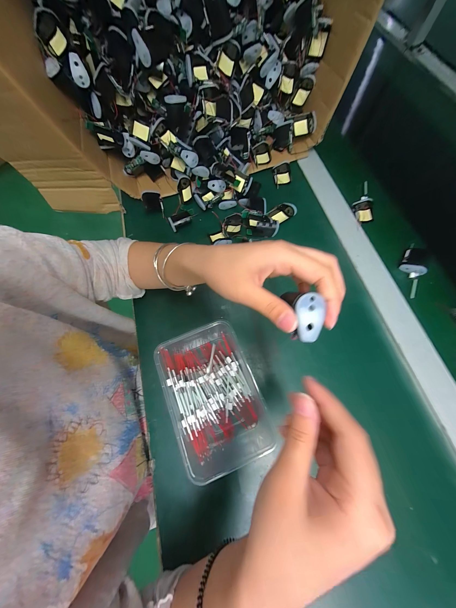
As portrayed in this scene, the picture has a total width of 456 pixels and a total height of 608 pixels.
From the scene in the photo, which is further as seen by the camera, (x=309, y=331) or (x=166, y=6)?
(x=166, y=6)

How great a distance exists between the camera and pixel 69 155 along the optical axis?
0.312m

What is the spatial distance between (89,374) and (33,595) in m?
0.149

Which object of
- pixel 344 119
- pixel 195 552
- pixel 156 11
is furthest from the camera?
pixel 344 119

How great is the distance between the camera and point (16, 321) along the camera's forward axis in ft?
0.579

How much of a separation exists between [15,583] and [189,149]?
50.6 centimetres

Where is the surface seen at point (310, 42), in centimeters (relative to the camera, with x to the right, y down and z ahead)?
(14.1, -44.4, 33.9)

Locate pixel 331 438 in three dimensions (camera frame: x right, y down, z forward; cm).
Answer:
(6.2, 8.0, 11.9)

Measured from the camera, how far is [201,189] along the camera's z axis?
0.399m

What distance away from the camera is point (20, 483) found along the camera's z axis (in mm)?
141

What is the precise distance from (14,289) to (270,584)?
286mm

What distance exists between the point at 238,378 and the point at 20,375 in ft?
0.753

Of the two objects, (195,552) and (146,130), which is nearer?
(195,552)

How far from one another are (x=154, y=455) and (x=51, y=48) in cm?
59.4

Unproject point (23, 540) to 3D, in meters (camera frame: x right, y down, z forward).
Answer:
(-0.139, 0.160, 0.135)

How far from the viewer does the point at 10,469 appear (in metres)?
0.138

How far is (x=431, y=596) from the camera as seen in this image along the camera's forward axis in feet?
0.736

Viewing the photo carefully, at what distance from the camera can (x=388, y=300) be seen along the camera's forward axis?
1.077 ft

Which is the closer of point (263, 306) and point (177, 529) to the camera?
point (263, 306)

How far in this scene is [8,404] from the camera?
153 millimetres

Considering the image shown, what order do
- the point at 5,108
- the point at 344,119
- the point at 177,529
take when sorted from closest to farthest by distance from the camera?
the point at 177,529 < the point at 5,108 < the point at 344,119

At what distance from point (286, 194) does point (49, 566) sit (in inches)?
22.21

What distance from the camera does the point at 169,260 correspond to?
0.698 feet
